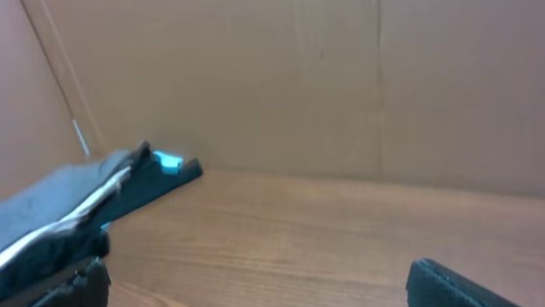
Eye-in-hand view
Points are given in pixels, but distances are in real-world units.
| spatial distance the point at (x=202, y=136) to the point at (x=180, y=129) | 7 cm. |
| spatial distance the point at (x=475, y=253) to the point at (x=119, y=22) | 83 cm. |
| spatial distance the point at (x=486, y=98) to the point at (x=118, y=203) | 73 cm. |
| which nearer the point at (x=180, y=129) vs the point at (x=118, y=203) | The point at (x=118, y=203). |
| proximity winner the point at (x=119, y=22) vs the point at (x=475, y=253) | The point at (x=475, y=253). |
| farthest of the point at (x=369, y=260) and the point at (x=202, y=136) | The point at (x=202, y=136). |
